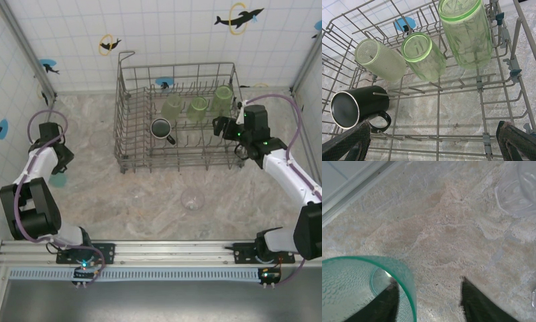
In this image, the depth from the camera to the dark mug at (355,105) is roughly 26 centimeters.
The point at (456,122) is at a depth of 28 centimeters.
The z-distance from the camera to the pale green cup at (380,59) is 27 centimeters.
